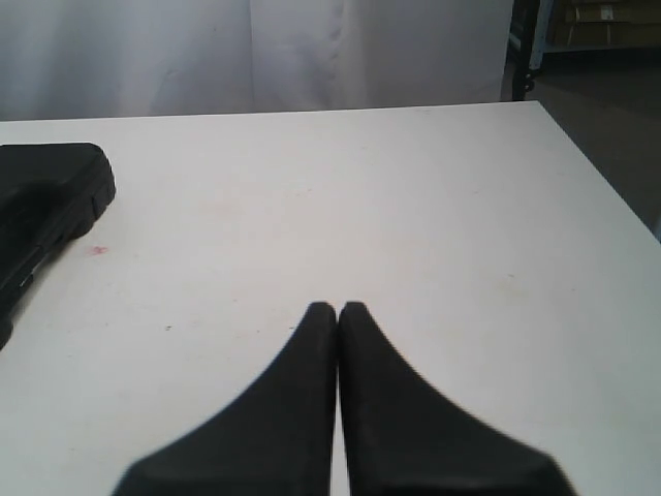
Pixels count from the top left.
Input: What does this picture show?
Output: It shows a nearly empty white table seen past two dark gripper fingers, with a black object at the left edge.
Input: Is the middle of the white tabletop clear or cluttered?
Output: The middle of the white tabletop is clear, with just a few small marks on it.
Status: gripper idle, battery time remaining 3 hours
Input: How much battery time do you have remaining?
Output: I have 3 hours of battery time remaining.
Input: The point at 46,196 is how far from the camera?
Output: The depth is 0.426 metres.
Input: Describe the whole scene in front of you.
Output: I see a mostly bare white tabletop with a few small marks and a faint reddish smudge. A black object sits at the left edge, and my dark gripper fingers reach in from the bottom. Behind the table is a greyish panel, with a dark post and some brownish items at the upper right.
